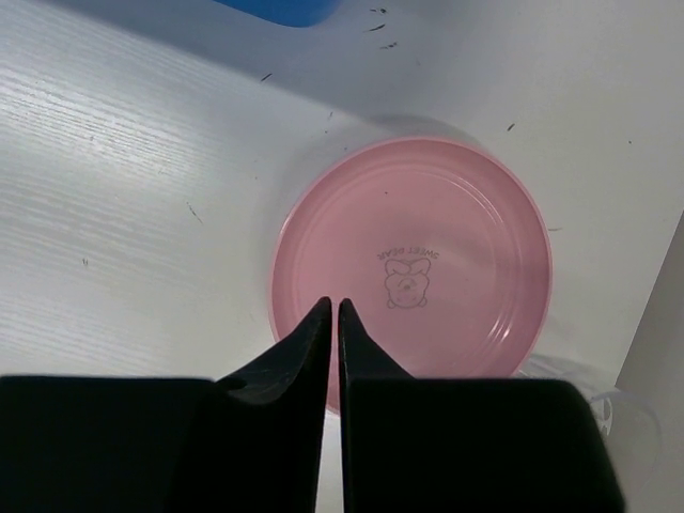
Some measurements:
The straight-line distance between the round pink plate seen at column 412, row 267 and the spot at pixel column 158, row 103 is 7.6 inches.
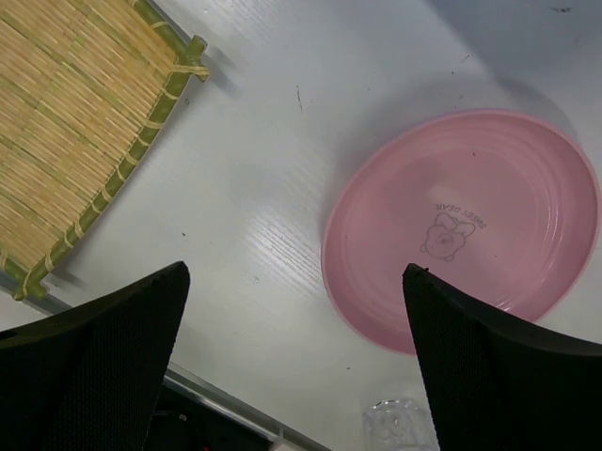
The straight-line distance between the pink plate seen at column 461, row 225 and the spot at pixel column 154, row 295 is 9.1 inches.
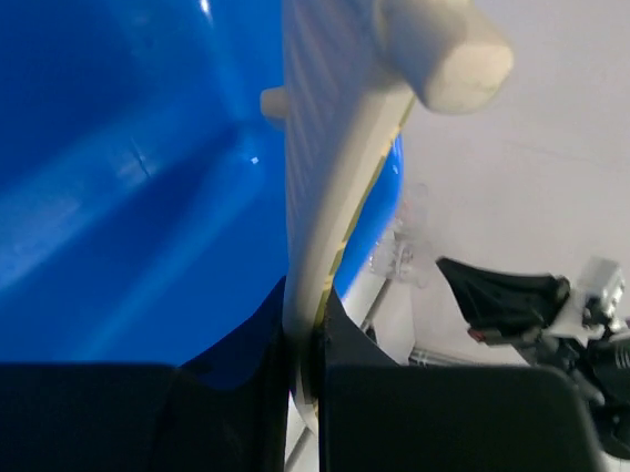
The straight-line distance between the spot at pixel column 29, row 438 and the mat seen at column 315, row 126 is 2.7 inches.
